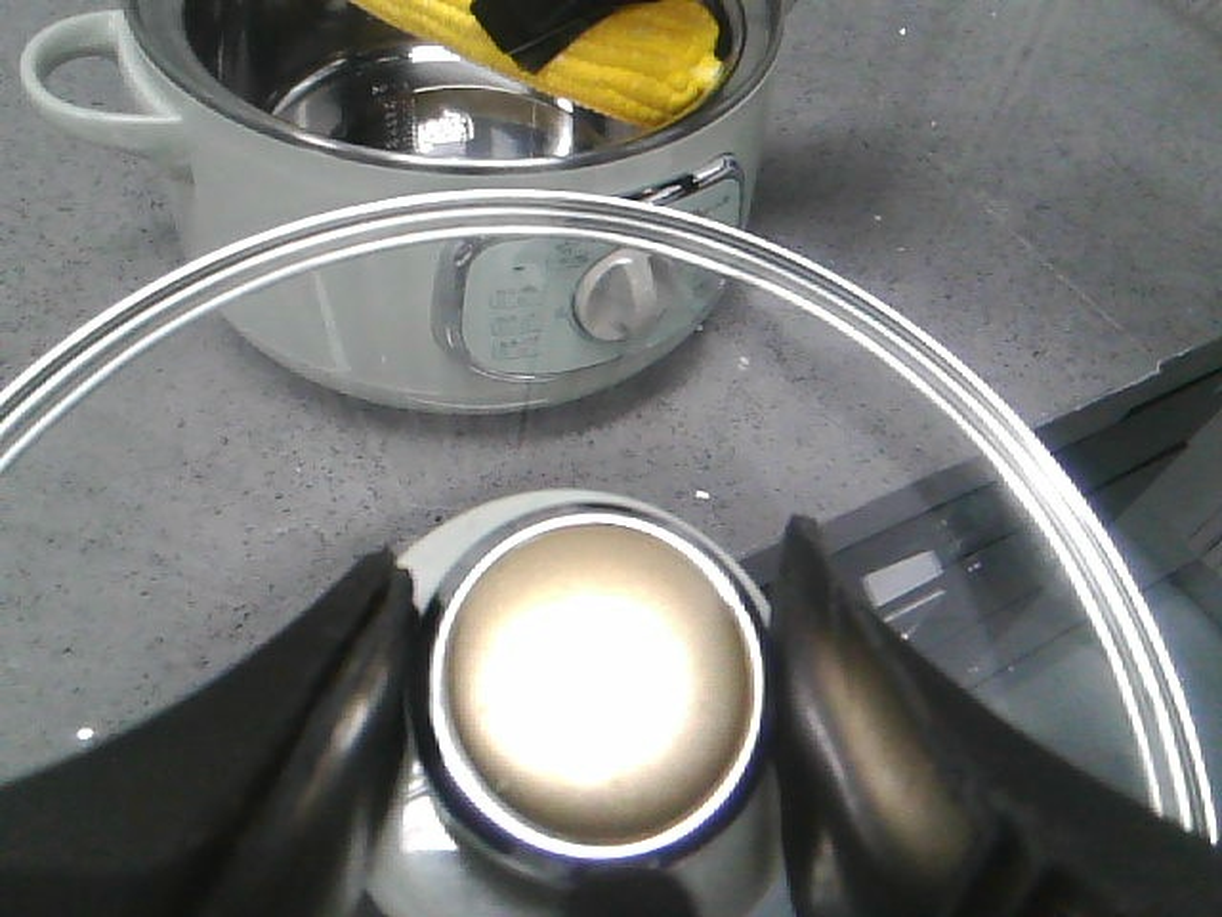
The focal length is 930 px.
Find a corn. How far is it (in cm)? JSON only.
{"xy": [642, 65], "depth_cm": 34.2}
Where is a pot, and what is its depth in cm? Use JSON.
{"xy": [499, 339], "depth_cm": 32.3}
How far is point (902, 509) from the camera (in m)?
0.394
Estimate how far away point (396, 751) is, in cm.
10.3
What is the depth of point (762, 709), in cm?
10.6
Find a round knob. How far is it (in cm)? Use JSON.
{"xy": [617, 300], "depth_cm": 31.9}
